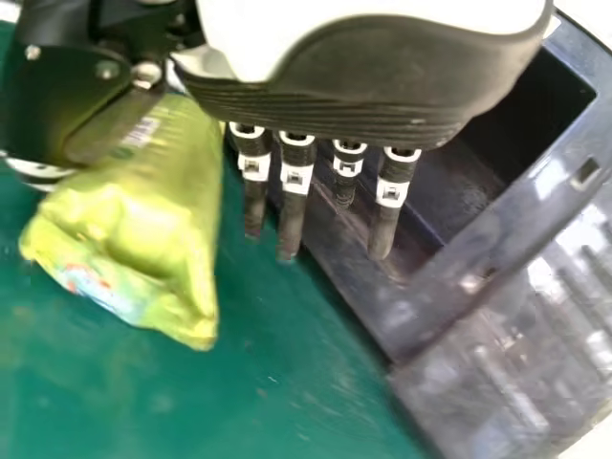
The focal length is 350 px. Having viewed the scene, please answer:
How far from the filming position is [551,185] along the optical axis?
175mm

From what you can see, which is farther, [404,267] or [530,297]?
[404,267]

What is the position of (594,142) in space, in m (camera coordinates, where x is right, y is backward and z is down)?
(0.165, -0.166, -0.038)

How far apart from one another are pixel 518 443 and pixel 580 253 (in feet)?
0.323

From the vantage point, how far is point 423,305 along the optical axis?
195 millimetres

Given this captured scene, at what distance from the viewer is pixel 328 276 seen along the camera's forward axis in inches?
8.85

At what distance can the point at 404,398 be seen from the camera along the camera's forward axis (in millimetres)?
160

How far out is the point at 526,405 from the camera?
133mm

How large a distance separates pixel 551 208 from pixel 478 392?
0.357 feet

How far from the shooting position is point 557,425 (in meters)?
0.123

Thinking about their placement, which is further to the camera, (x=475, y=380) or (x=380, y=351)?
(x=380, y=351)

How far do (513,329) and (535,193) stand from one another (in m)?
0.081

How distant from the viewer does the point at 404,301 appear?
0.656 feet

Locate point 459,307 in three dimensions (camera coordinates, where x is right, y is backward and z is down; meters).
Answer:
(0.080, -0.184, 0.057)

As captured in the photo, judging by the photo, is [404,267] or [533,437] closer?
[533,437]

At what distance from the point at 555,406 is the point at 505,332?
0.048m

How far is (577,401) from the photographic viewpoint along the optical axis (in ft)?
0.401

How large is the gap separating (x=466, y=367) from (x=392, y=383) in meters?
0.039

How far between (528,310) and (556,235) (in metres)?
0.039

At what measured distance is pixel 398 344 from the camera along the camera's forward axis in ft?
0.640

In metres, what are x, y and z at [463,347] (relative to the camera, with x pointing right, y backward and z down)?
(0.071, -0.154, 0.069)
